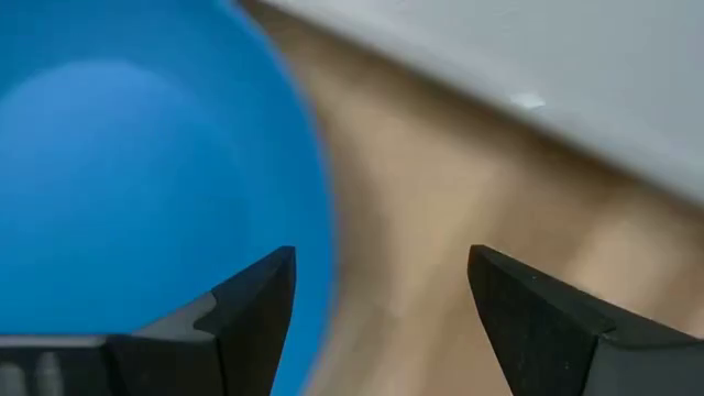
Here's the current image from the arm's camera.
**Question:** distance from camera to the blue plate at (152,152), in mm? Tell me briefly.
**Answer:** Around 170 millimeters.

